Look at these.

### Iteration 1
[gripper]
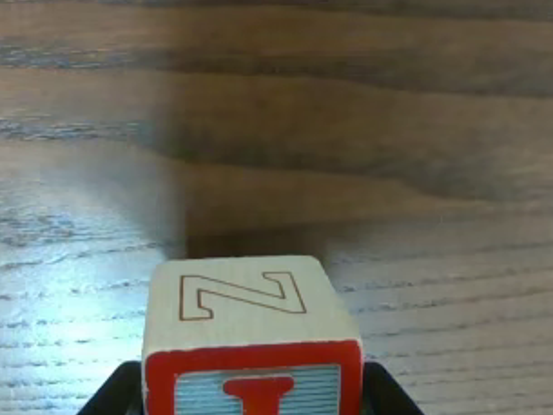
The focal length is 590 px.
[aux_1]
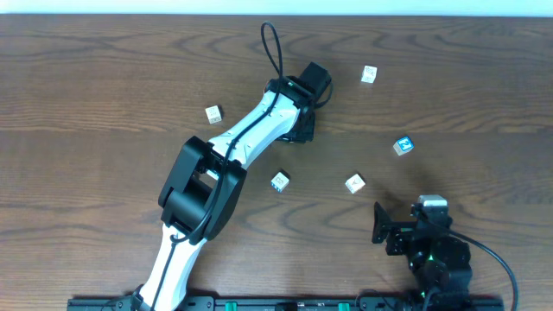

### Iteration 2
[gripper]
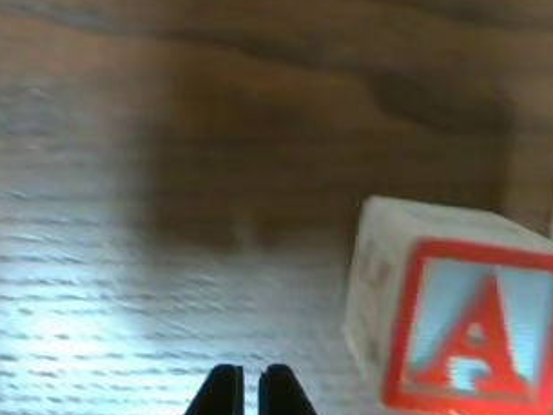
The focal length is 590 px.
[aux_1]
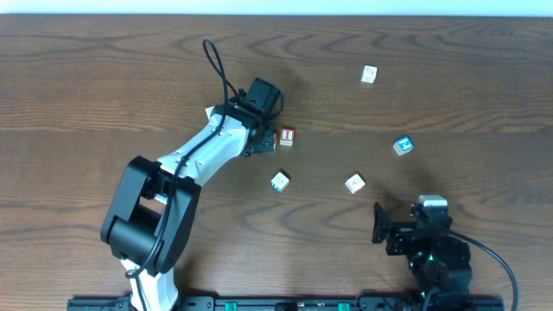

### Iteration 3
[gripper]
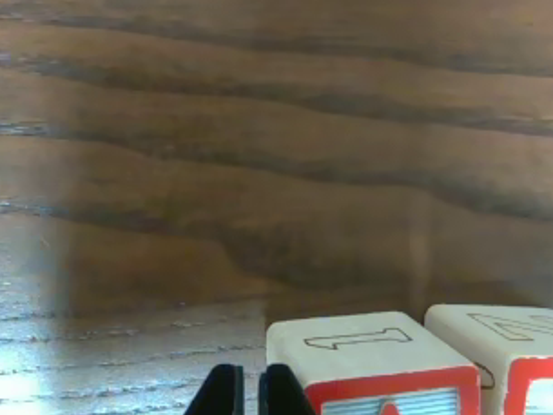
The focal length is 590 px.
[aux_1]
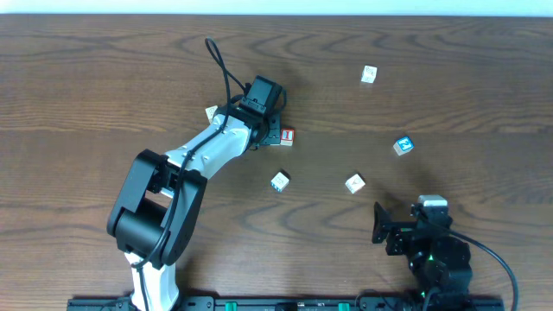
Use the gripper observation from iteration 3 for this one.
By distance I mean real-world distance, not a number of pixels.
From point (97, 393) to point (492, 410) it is 7.3 cm.
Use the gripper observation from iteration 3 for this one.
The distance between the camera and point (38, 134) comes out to 10.7 cm.
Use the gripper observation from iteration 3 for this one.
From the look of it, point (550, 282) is 13.2 cm from the camera.
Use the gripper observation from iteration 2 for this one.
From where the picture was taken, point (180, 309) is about 12.4 cm away.
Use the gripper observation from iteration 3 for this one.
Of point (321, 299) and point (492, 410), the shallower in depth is point (492, 410).
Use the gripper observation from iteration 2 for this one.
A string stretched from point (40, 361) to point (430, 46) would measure 10.3 cm.
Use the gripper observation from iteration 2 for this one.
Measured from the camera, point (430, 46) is 11.6 cm away.
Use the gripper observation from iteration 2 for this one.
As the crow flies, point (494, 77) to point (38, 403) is 11.7 cm.
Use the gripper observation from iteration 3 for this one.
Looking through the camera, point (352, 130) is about 11.9 cm away.
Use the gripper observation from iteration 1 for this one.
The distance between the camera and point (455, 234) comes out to 12.1 cm.
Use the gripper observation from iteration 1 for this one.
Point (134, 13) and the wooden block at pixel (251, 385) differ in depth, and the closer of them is the wooden block at pixel (251, 385).
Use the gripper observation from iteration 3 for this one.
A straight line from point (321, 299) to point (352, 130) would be 3.5 cm long.
